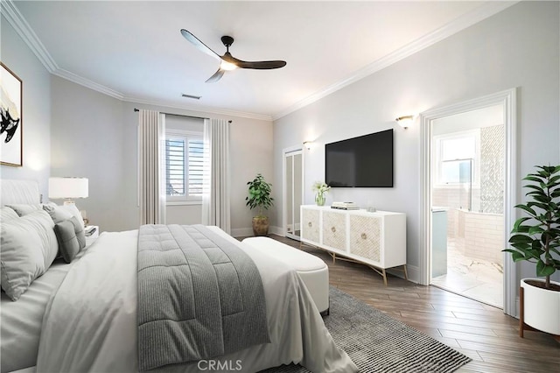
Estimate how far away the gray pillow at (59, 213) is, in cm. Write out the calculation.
Endpoints: (42, 204), (73, 216)
True size ≈ 26.5 cm
Apparent size = √((73 − 42)² + (216 − 204)²) = 33 px
Focal length ≈ 260 px
Distance = focal length × true size / apparent size = 260 × 26.5 / 33 = 208.8 cm
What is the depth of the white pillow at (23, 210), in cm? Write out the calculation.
Endpoints: (4, 206), (40, 206)
True size ≈ 26.2 cm
Apparent size = 40 − 4 = 36 px
Distance = focal length × true size / apparent size = 260 × 26.2 / 36 = 189.2 cm
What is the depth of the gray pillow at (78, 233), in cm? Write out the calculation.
Endpoints: (73, 216), (84, 248)
True size ≈ 27.4 cm
Apparent size = √((84 − 73)² + (248 − 216)²) = 34 px
Distance = focal length × true size / apparent size = 260 × 27.4 / 34 = 209.5 cm
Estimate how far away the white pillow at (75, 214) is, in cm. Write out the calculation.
Endpoints: (62, 205), (84, 227)
True size ≈ 31.5 cm
Apparent size = √((84 − 62)² + (227 − 205)²) = 31 px
Distance = focal length × true size / apparent size = 260 × 31.5 / 31 = 264.2 cm
